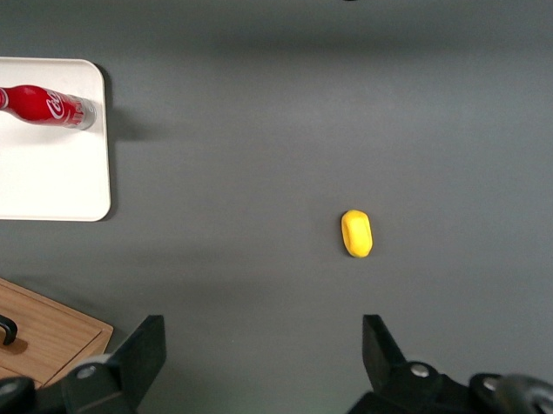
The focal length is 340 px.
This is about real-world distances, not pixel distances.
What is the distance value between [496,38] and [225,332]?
0.690 meters

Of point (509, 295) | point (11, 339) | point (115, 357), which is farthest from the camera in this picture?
point (509, 295)

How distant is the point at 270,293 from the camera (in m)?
0.610

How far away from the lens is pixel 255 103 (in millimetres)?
559

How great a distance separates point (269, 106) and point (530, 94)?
0.441 meters

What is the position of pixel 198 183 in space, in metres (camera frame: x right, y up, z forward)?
(-0.133, 0.041, 0.580)

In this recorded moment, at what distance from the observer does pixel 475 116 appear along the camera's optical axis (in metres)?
0.560

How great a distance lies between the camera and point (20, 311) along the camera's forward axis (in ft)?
1.824

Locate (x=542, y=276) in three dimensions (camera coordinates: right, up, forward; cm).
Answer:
(48.8, -12.7, 60.4)

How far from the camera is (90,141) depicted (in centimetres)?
56.9

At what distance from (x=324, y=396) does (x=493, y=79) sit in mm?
646

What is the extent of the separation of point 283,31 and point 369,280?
0.452 metres

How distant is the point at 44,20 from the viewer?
1.773 feet

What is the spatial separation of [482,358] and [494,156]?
382 mm

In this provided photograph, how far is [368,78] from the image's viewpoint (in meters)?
0.552

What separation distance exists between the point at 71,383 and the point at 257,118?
50.9 centimetres

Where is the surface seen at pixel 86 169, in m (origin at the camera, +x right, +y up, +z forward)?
(-0.326, 0.065, 0.576)

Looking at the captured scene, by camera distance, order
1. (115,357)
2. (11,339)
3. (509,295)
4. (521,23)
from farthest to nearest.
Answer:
(509,295) → (521,23) → (11,339) → (115,357)

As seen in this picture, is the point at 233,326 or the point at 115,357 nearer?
the point at 115,357

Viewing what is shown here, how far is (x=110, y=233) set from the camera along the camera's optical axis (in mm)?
594

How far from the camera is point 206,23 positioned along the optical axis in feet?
1.770

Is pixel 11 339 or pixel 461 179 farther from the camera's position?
pixel 461 179

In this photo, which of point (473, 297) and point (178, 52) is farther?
point (473, 297)
